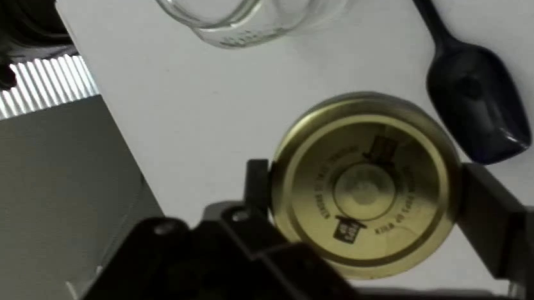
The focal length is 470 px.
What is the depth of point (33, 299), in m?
0.754
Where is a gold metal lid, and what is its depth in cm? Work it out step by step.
Location: (366, 183)
Opposite edges: (289, 131), (448, 235)
Apparent size = sqrt((448 - 289)^2 + (235 - 131)^2) = 190 px
True size: about 6.3 cm
Depth = focal length * true size / apparent size = 470 * 6.3 / 190 = 15.6 cm
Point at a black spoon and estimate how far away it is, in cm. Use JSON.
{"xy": [471, 88], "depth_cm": 32.7}
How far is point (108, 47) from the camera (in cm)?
45.0
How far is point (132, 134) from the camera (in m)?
0.468
